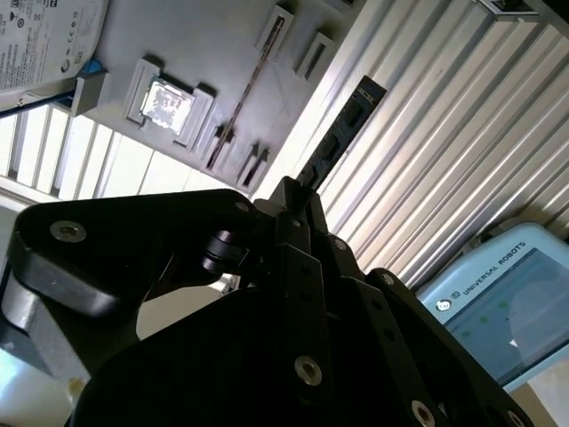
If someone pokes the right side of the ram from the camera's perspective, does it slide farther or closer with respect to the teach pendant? Farther
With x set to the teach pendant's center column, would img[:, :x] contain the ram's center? Yes
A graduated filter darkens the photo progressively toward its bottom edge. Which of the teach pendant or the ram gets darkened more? The teach pendant
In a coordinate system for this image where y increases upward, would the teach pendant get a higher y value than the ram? No
